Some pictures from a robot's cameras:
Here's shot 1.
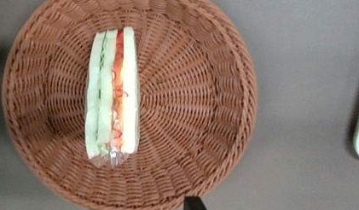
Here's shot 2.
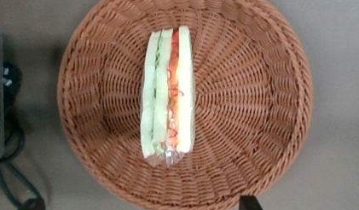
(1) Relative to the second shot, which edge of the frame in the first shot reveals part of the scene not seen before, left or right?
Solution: Right
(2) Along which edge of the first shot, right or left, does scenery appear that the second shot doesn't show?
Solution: Right
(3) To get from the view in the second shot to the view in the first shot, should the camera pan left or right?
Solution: Right
